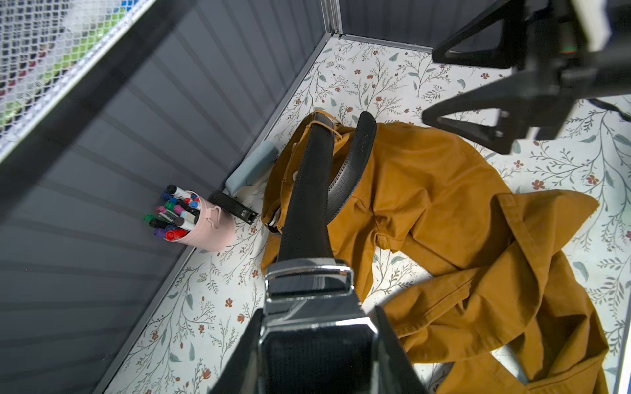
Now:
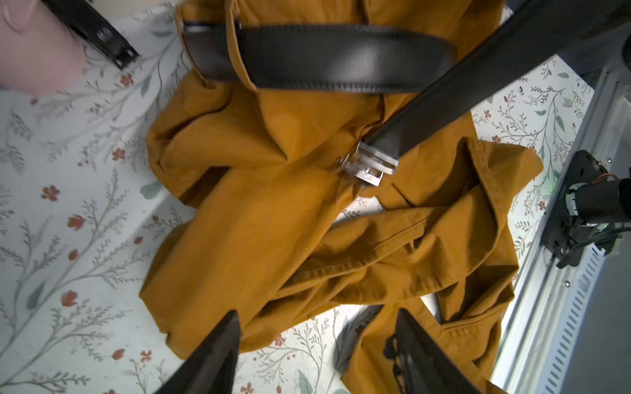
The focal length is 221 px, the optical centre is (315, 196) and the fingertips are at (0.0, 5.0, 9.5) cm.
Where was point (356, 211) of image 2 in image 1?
[409, 281]
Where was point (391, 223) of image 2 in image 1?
[437, 289]
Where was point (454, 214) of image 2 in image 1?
[494, 273]
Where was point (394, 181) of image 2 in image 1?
[436, 251]
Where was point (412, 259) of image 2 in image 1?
[467, 319]
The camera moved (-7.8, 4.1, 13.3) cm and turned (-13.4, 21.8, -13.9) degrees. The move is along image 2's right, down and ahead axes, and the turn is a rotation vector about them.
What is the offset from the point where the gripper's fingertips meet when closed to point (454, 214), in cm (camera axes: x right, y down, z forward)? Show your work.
In image 1: (494, 273)
Lens distortion: small
Corrected for the turn = (494, 273) rotated by (13.4, -21.8, 13.9) degrees = (366, 233)
Shift in x = 366 - 454 = -88 px
Pixels from centre = 366 - 315 = 51 px
Depth = (focal length * move right - pixels from centre * move ahead) / shift = (221 * (-7.8) - 51 * 13.3) / (-88) = (-1723.8 - 678.3) / (-88) = -2402.1 / (-88) = 27.3 cm
Right of the camera = (x - centre x) * depth / focal length = (454 - 315) * 27.3 / 221 = 17.2 cm
Down from the camera = (y - centre y) * depth / focal length = (214 - 196) * 27.3 / 221 = 2.2 cm
From the fingertips = (right, down, depth) - fingertips = (17.2, 2.2, 27.3) - (0.0, 5.0, 9.5) = (17.2, -2.8, 17.8) cm
Is that point where the fingertips would close? no
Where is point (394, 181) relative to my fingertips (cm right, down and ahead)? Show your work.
In image 1: (436, 251)
Lens distortion: small
Corrected for the turn = (436, 251) rotated by (13.4, -21.8, 13.9) degrees = (332, 209)
Shift in x = 332 - 394 = -62 px
Pixels from centre = 332 - 315 = 17 px
Depth = (focal length * move right - pixels from centre * move ahead) / shift = (221 * (-7.8) - 17 * 13.3) / (-62) = (-1723.8 - 226.1) / (-62) = -1949.9 / (-62) = 31.5 cm
Right of the camera = (x - centre x) * depth / focal length = (394 - 315) * 31.5 / 221 = 11.3 cm
Down from the camera = (y - centre y) * depth / focal length = (181 - 196) * 31.5 / 221 = -2.1 cm
From the fingertips = (right, down, depth) - fingertips = (11.3, -2.1, 31.5) - (0.0, 5.0, 9.5) = (11.3, -7.1, 22.0) cm
Is that point where the fingertips would close? no
